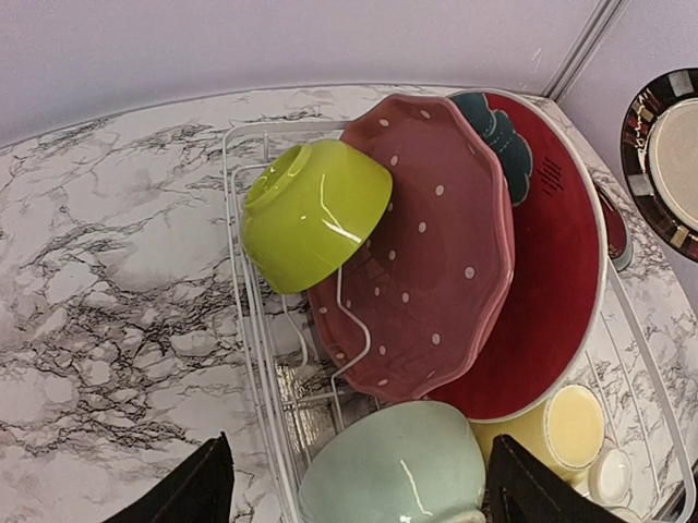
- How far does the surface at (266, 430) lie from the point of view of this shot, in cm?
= 26.1
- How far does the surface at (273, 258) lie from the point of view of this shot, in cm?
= 21.3
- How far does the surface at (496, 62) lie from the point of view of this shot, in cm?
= 56.8
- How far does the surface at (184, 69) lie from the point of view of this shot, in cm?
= 40.1
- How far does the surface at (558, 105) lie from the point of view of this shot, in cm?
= 68.3
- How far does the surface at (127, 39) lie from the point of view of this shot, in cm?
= 32.9
